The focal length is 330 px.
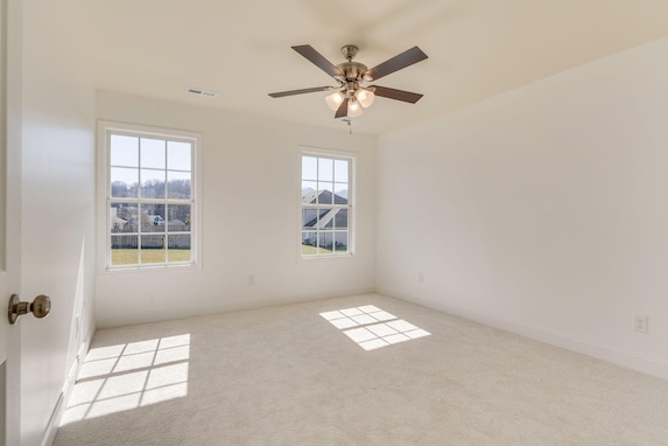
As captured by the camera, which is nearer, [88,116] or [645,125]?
[645,125]

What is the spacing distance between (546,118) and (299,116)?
284cm

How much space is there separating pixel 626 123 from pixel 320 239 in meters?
3.71

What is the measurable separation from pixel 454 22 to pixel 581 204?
1930 millimetres

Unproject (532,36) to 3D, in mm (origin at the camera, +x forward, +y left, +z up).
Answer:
(2453, -1502, 1404)

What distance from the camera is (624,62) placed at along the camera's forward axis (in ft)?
8.50

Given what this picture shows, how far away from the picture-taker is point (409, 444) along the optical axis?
1750 millimetres

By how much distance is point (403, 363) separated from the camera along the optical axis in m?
2.72

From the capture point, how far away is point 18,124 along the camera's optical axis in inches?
37.6

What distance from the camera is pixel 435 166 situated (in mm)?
4336

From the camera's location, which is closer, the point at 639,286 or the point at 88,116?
the point at 639,286

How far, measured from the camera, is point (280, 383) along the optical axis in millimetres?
2422

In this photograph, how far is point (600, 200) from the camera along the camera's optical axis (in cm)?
274

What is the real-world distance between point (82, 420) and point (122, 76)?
2.96m

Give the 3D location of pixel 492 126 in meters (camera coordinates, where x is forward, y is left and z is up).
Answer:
(3.62, -1.77, 1.07)

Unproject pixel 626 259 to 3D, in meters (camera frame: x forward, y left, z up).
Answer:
(2.59, -2.38, -0.30)

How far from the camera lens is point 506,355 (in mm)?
2835

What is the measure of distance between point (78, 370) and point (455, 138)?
4333 mm

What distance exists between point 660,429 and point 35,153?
353 centimetres

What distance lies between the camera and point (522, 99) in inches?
131

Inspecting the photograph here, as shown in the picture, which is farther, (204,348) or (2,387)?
(204,348)

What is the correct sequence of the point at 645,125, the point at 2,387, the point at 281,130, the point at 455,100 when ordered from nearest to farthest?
the point at 2,387, the point at 645,125, the point at 455,100, the point at 281,130

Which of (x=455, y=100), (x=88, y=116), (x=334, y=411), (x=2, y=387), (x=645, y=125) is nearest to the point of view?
(x=2, y=387)
